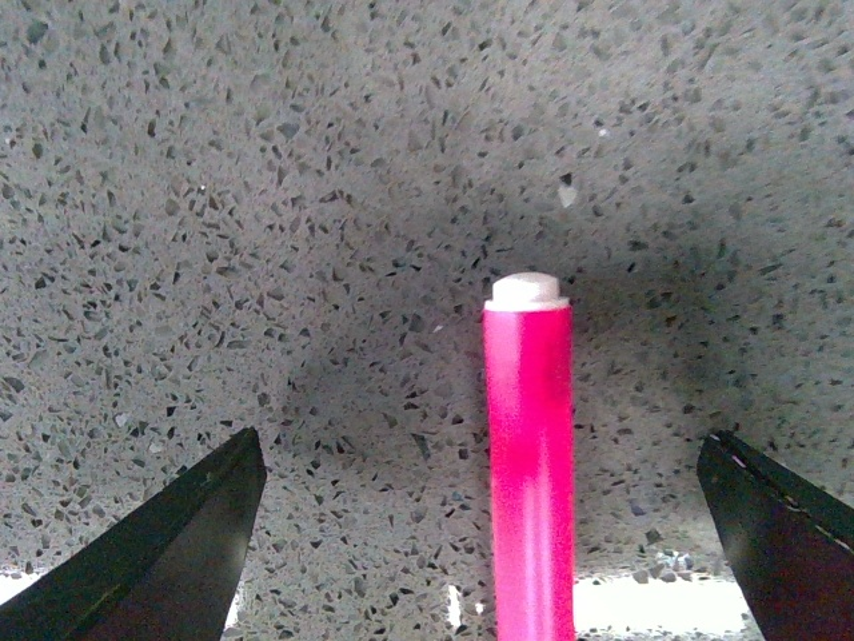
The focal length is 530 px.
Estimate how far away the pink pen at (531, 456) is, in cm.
9.6
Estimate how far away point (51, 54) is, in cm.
10.2
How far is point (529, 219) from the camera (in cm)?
10.0
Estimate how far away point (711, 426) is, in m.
0.102
